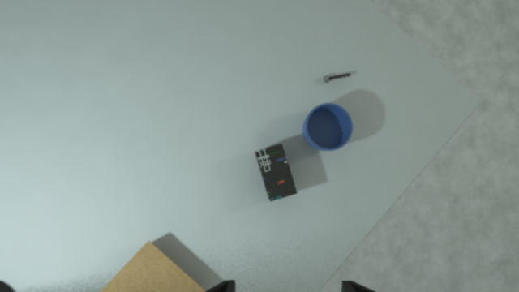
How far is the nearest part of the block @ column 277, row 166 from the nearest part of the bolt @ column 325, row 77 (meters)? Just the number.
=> 0.123
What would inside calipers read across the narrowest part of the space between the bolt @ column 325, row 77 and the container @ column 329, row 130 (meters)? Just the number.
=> 0.042
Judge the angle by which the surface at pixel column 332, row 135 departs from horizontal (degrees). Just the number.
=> 0
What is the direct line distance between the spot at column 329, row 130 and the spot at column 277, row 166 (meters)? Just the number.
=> 0.110
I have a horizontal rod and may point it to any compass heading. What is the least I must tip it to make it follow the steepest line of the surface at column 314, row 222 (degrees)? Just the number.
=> 0
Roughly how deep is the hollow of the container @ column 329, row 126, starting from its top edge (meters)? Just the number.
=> 0.038
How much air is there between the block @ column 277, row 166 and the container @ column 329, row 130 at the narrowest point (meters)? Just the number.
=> 0.038
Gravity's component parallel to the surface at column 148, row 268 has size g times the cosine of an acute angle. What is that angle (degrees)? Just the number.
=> 61
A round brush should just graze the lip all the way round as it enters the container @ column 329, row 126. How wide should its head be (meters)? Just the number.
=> 0.064
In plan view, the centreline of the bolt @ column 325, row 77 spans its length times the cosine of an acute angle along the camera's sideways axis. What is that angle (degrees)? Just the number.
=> 12
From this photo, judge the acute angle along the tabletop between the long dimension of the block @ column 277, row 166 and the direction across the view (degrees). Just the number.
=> 73
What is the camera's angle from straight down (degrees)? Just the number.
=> 4
